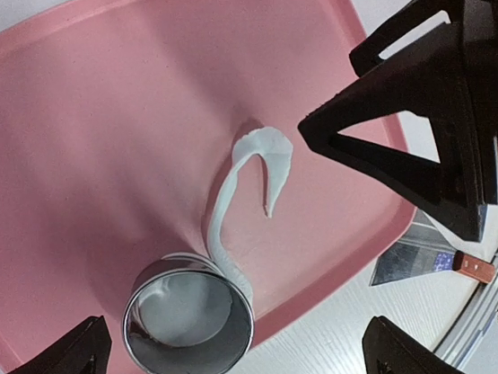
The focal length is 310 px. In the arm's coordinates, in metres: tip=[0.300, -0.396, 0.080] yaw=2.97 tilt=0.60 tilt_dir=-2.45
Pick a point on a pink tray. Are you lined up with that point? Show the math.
Pink tray: pixel (107, 107)
Where the gripper would land, going straight down: (189, 277)
Offset right in the picture ≈ -0.043 m
Offset up in the picture ≈ 0.090 m
Picture right, in the arm's axes = (cos(yaw), sin(yaw)) = (cos(2.97), sin(2.97)) = (-0.985, 0.171)
Picture up, in the arm's axes = (-sin(yaw), cos(yaw)) = (-0.171, -0.985)
Move = offset right · picture right + offset up · picture up = -0.043 · (-0.985, 0.171) + 0.090 · (-0.171, -0.985) = (0.027, -0.096) m
Goal = tip + move = (0.300, -0.396) + (0.027, -0.096) = (0.327, -0.492) m
Distance to move = √(0.027² + (-0.096)²) = 0.100 m
Lined up (within 0.02 m)? 0.100 ≥ 0.02, so no
